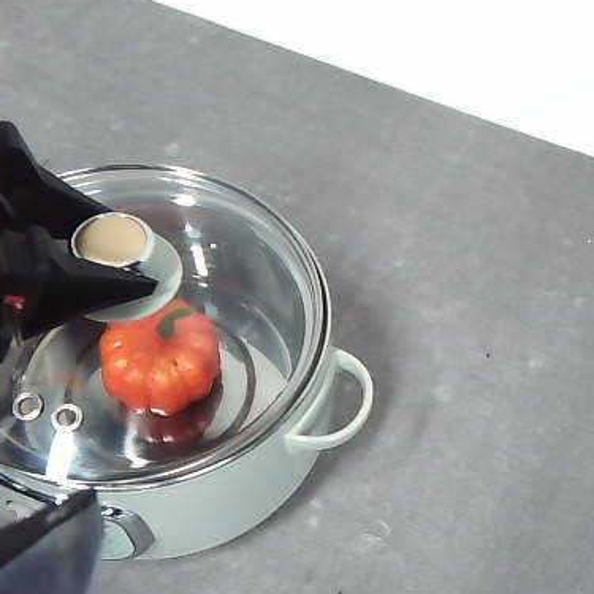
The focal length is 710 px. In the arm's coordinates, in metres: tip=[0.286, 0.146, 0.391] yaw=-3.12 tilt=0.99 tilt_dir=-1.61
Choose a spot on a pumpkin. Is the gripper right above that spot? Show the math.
Pumpkin: at (160, 360)
Going straight down, the gripper lands: below the picture
Error right in the picture ~ -0.096 m
Error up in the picture ~ 0.210 m
Picture right, in the arm's axes = (cos(yaw), sin(yaw)) = (cos(-3.12), sin(-3.12)) = (-1.000, -0.022)
Picture up, in the arm's axes = (-sin(yaw), cos(yaw)) = (0.022, -1.000)
Move = error right * picture right + error up * picture up = -0.096 * (-1.000, -0.022) + 0.210 * (0.022, -1.000) = (0.101, -0.208) m
Goal = tip + move = (0.286, 0.146) + (0.101, -0.208) = (0.387, -0.062) m
Distance to move = sqrt(0.101**2 + (-0.208)**2) = 0.231 m
Lined up (within 0.02 m)? 0.231 >= 0.02, so no
